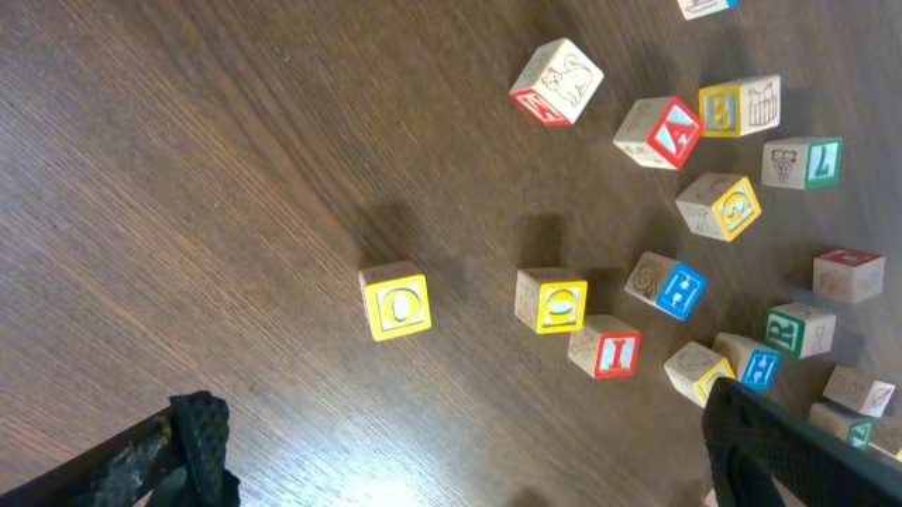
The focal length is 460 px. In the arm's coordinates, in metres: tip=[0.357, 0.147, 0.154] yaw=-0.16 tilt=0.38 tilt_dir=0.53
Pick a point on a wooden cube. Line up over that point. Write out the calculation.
Wooden cube: pixel (558, 79)
Where the gripper would land: (359, 253)
Gap right in the image ≈ 0.097 m
Gap up in the image ≈ 0.091 m
Image right, in the arm's axes = (cos(yaw), sin(yaw)) = (cos(-0.16), sin(-0.16)) = (0.987, -0.159)
Image up, in the arm's axes = (-sin(yaw), cos(yaw)) = (0.159, 0.987)
Move = gap right × image right + gap up × image up = 0.097 × (0.987, -0.159) + 0.091 × (0.159, 0.987) = (0.110, 0.074) m
Target = tip + move = (0.357, 0.147) + (0.110, 0.074) = (0.467, 0.221) m
Length of the move = √(0.110² + 0.074²) = 0.133 m
Lined up to begin with (within 0.02 m)? 0.133 ≥ 0.02, so no
